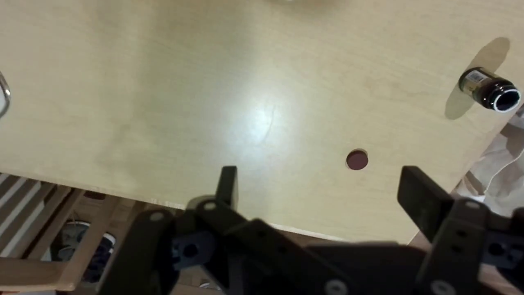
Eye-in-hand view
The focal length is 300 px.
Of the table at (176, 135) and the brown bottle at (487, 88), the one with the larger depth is the table.
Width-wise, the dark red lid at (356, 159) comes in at 4 cm.
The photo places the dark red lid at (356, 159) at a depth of 59 cm.
